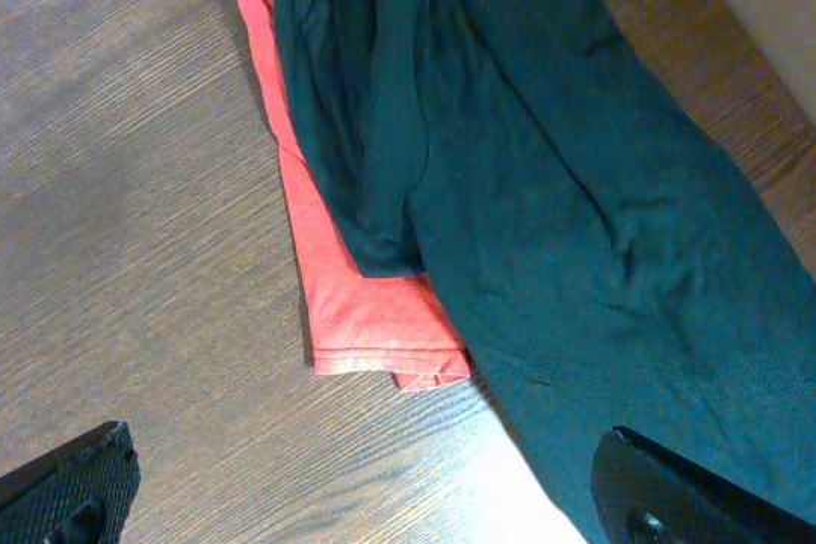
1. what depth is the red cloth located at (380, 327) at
~11.8 in
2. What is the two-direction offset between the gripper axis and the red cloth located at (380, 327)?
0.3 in right, then 3.3 in down
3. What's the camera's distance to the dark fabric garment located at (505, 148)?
~11.4 in
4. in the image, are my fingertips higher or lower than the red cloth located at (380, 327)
lower
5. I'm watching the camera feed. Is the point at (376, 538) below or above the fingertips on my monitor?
below
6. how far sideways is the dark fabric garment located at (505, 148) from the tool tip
3.2 in right
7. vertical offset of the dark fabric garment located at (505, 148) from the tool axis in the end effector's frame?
0.6 in up
